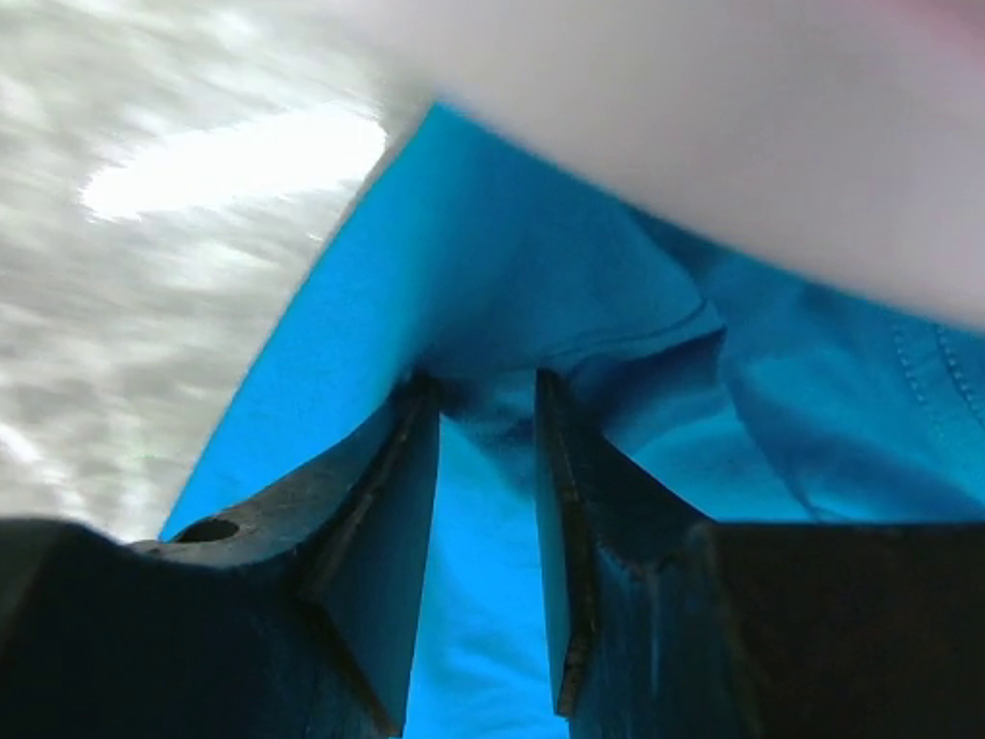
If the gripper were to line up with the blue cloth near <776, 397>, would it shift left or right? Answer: Pretty sure it's right.
